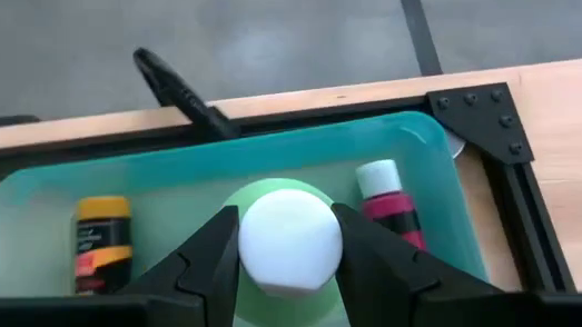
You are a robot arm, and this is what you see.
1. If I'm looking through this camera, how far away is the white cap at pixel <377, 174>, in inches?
~9 in
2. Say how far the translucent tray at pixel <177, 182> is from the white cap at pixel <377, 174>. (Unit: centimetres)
~14 cm
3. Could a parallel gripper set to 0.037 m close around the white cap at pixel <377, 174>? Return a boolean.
true
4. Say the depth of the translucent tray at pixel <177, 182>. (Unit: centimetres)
~26 cm
